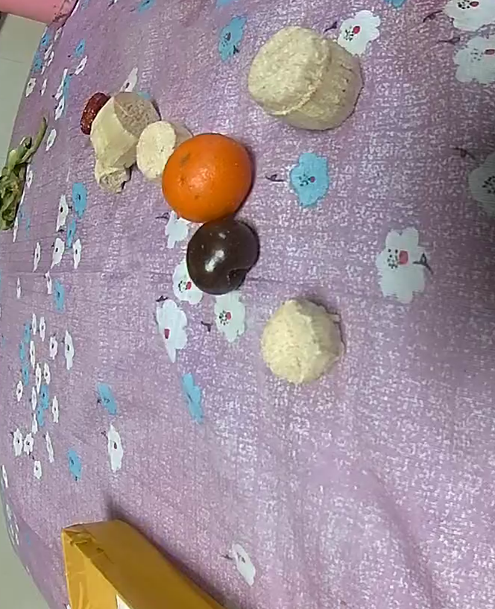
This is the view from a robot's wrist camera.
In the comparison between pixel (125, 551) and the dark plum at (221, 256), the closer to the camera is the dark plum at (221, 256).
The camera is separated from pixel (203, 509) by 7 inches.
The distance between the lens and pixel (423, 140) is 5 inches.
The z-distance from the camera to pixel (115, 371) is 10 inches.
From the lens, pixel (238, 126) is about 7 inches away.
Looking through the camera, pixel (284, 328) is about 5 inches away.
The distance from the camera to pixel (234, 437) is 7 inches.
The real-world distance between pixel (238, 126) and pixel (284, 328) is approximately 4 inches.
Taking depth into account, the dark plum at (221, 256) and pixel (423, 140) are 3 inches apart.
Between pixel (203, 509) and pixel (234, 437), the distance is 2 inches.
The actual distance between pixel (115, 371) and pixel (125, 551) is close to 4 inches.
